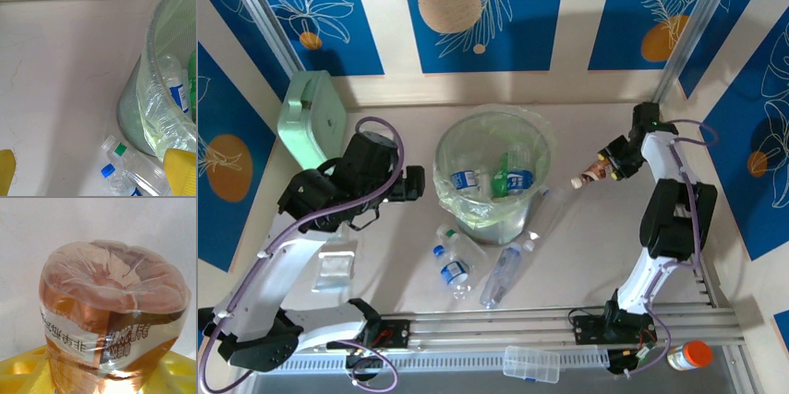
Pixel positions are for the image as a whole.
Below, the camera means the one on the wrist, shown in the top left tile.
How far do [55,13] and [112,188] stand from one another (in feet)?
1.810

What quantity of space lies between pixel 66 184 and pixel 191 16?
1.368 ft

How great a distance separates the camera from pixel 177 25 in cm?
28.1

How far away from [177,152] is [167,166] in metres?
0.013

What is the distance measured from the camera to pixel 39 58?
0.470 m

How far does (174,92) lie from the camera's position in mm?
230

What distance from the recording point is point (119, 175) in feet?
1.187

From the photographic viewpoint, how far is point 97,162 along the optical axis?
39.3 cm

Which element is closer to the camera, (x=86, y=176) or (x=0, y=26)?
(x=86, y=176)

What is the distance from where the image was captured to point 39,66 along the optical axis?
0.461 m

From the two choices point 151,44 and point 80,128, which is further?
point 80,128

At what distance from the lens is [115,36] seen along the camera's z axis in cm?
52.0

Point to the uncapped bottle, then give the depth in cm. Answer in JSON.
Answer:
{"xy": [139, 163], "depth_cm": 36.2}

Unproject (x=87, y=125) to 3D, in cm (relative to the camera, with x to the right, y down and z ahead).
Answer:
(-2.9, 7.2, 42.0)

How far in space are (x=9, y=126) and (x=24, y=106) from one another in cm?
6.2

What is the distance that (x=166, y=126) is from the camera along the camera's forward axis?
0.154 meters

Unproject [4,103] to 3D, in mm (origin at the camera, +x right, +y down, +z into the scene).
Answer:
(-254, 14, 417)
